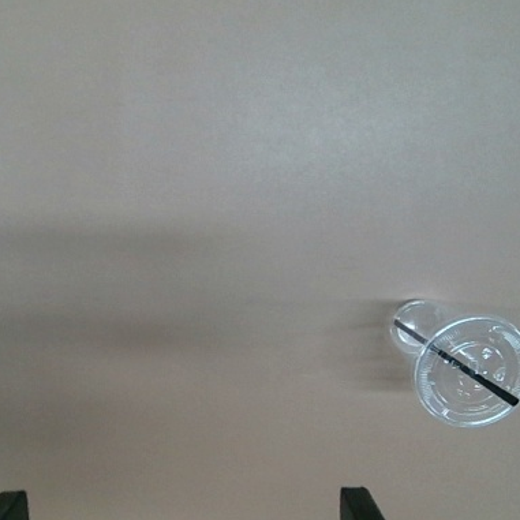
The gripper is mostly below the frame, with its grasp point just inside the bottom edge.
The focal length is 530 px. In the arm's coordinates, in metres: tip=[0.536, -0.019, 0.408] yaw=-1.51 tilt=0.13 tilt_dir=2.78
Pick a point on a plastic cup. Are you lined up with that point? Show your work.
Plastic cup: pixel (472, 360)
Going straight down, the gripper lands at: (225, 272)
Offset right in the image: about 0.210 m
Offset up in the image: about -0.054 m
Image right, in the arm's axes = (cos(yaw), sin(yaw)) = (cos(-1.51), sin(-1.51)) = (0.061, -0.998)
Image up, in the arm's axes = (-sin(yaw), cos(yaw)) = (0.998, 0.061)
Move = offset right * image right + offset up * image up = 0.210 * (0.061, -0.998) + (-0.054) * (0.998, 0.061) = (-0.041, -0.213) m
Goal = tip + move = (0.536, -0.019) + (-0.041, -0.213) = (0.495, -0.232) m
Distance to move = sqrt((-0.041)^2 + (-0.213)^2) = 0.217 m
Lined up (within 0.02 m)? 0.217 >= 0.02, so no
